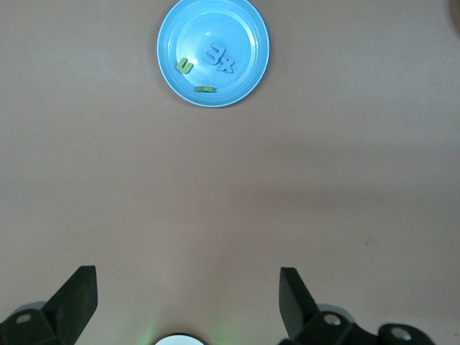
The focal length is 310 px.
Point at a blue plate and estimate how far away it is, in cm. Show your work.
Pixel: (213, 42)
Opposite edges: (157, 48), (269, 48)
Span in pixels = 269 − 157 = 112 px
Real span ≈ 19.9 cm
Distance from the camera = focal length × real span / span in pixels = 310 × 19.9 / 112 = 55.1 cm
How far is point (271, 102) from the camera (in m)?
0.59
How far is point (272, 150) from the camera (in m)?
0.61
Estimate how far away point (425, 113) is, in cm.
58.3
